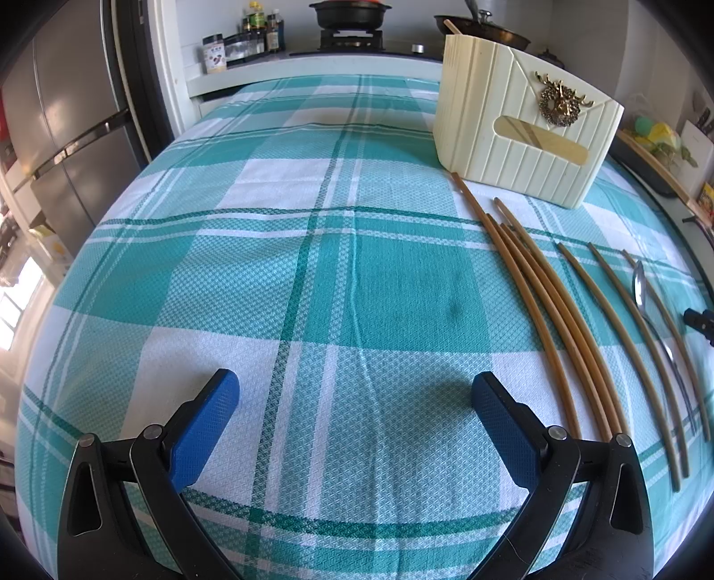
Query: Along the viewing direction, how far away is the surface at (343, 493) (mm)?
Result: 84 mm.
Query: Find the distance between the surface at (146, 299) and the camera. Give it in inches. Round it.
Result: Its depth is about 5 in.
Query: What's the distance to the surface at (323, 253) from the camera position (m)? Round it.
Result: Close to 0.15 m.
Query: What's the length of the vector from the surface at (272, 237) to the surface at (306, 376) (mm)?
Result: 90 mm or so.
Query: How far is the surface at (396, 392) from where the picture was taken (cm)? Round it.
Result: Maybe 11 cm.
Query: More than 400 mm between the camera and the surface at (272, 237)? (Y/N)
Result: N
